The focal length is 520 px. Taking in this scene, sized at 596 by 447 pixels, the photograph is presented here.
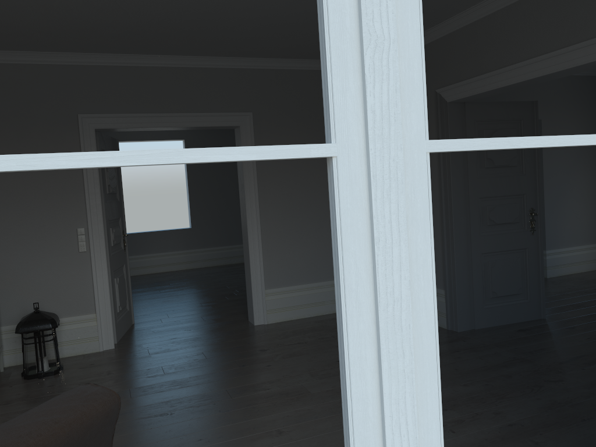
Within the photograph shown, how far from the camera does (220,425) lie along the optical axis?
3129mm

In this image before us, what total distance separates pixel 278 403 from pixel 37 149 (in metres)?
3.11

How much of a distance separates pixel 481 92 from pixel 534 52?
56 cm

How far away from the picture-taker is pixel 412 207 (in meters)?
0.74

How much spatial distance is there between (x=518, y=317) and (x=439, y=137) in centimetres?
186

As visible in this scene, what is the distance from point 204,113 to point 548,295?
14.1ft

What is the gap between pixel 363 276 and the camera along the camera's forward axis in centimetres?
72

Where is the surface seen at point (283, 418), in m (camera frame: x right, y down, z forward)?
(-0.09, 1.22, 3.18)

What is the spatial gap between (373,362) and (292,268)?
4821mm

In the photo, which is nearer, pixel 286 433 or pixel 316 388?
pixel 286 433

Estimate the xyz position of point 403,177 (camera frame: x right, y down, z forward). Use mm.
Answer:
(147, -60, 724)

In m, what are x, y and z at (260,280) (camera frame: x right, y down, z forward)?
(-0.39, 0.63, 5.38)

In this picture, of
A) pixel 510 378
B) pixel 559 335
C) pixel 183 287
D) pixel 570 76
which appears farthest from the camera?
pixel 183 287

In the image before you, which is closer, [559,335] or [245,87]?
[559,335]

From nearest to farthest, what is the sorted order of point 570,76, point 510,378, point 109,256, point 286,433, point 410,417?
point 410,417, point 286,433, point 510,378, point 109,256, point 570,76

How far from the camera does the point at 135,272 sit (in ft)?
30.8

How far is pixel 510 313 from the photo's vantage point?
4841mm

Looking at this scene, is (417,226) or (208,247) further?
(208,247)

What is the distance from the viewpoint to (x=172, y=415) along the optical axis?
3.31 metres

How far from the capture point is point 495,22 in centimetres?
397

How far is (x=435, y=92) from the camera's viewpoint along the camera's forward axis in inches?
186

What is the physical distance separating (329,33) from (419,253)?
33 centimetres

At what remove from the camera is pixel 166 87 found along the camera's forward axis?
4992 millimetres
